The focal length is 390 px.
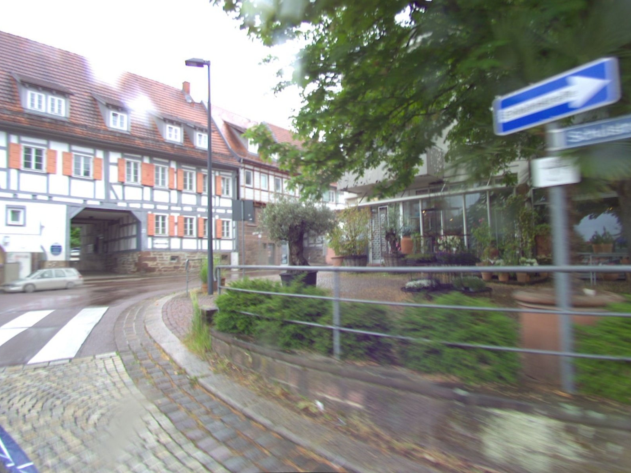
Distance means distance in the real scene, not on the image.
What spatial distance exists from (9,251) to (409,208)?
17.5 meters

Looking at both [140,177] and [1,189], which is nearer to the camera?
[1,189]

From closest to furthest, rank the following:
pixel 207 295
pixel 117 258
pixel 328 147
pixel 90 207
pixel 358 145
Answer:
pixel 328 147 < pixel 358 145 < pixel 207 295 < pixel 90 207 < pixel 117 258

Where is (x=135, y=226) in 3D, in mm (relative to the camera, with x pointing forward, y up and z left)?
(22329, 576, 10358)

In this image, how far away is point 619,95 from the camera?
2593 mm

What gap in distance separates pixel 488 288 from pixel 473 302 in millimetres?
380

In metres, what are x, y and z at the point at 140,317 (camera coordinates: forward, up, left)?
(21.63, -4.40, 9.69)

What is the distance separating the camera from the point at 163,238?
74.1 feet

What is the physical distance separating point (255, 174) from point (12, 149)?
14.3 metres

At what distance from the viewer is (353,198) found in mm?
37987

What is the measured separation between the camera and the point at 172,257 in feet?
75.3

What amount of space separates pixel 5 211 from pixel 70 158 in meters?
3.72

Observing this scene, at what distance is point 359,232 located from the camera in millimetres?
13375

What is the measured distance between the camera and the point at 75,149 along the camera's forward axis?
1934 centimetres

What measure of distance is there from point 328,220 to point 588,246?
8.32 metres

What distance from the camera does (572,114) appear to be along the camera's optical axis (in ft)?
9.20

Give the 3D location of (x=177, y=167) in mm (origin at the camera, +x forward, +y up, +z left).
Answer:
(23525, 4039, 8336)

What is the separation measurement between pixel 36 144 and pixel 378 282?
17.4 m

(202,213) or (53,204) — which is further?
(202,213)

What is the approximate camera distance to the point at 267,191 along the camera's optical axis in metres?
29.2

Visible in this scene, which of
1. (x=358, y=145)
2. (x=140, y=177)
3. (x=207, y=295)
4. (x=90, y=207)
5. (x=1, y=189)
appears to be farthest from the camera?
(x=140, y=177)

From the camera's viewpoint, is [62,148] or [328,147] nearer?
[328,147]

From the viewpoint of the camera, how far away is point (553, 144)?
915 cm
